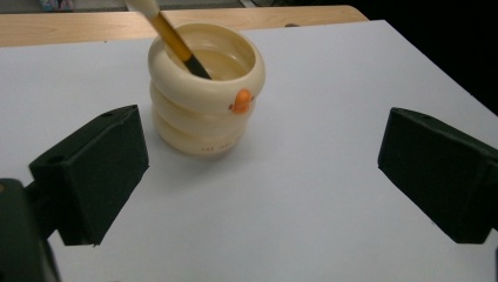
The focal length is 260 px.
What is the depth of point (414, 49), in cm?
56.1
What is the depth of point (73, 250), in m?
0.193
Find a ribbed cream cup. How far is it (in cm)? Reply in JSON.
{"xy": [204, 88], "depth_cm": 19.2}
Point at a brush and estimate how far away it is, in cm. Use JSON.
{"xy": [169, 37], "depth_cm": 17.4}
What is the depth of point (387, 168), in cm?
9.0
